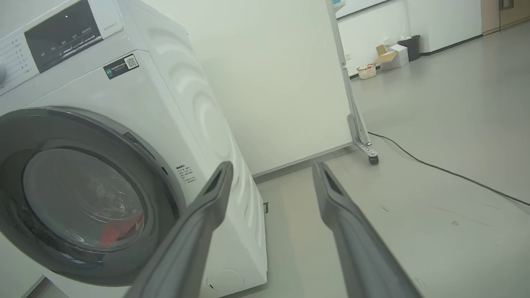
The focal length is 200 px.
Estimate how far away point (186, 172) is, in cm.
44.9
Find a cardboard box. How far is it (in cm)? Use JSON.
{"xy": [392, 59], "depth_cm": 236.7}
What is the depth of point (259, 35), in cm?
86.0
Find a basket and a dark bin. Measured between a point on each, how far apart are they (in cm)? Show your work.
Basket: at (367, 70), depth ≈ 251.3 cm
Dark bin: at (411, 42), depth ≈ 226.2 cm
Gap in the image plane ≈ 46.6 cm
Depth gap = 251.3 - 226.2 = 25.1 cm
Straight-line distance = sqrt(gap in the image plane^2 + depth gap^2) = sqrt(46.6^2 + 25.1^2) = 52.9 cm
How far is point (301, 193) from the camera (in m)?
0.970
